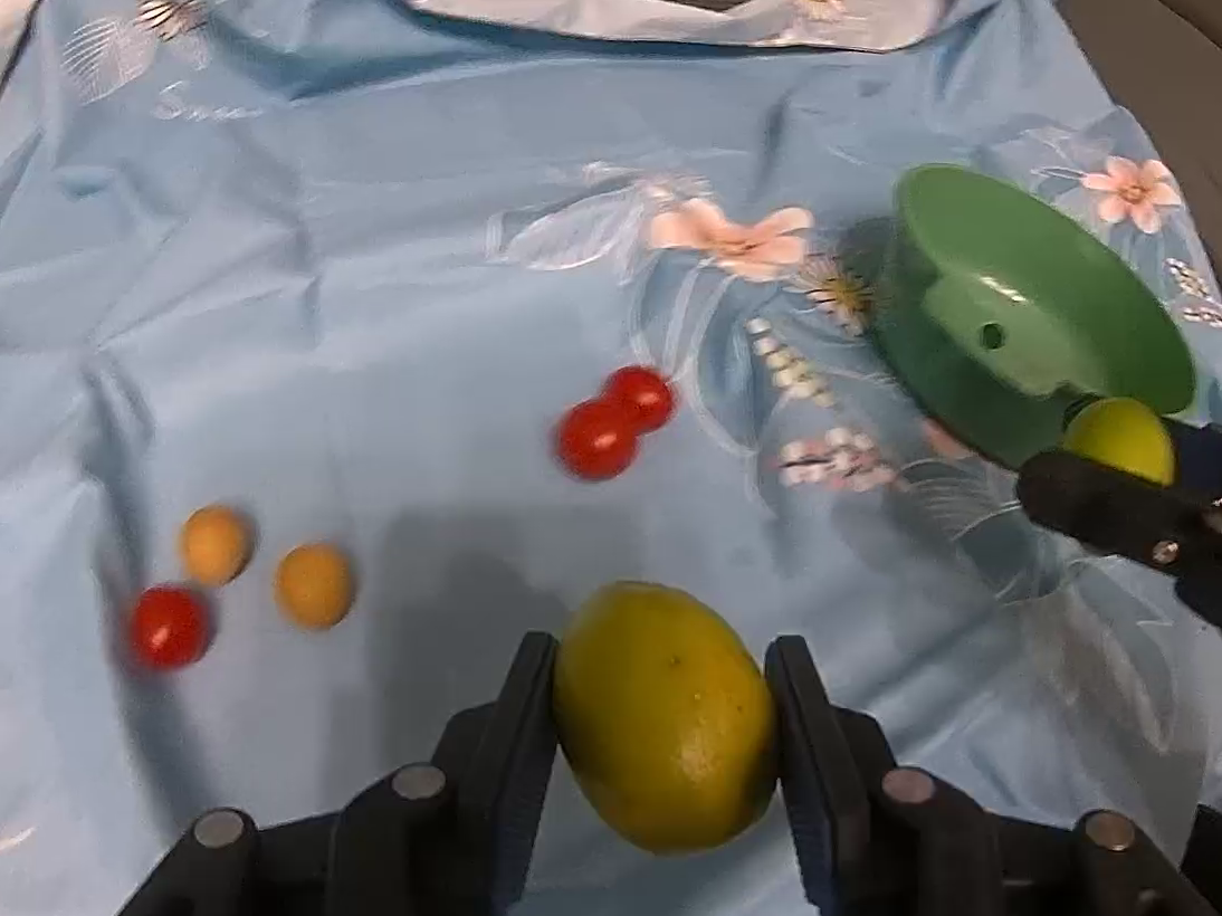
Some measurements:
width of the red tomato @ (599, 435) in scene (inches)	1.2
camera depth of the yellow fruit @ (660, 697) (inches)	3.6
